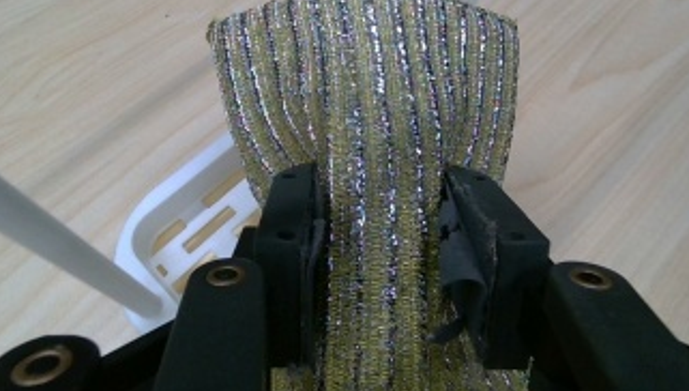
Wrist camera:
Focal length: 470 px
<question>Locate a striped cloth with one point. It may not be in the frame, in which case answer "unknown".</question>
<answer>365,127</answer>
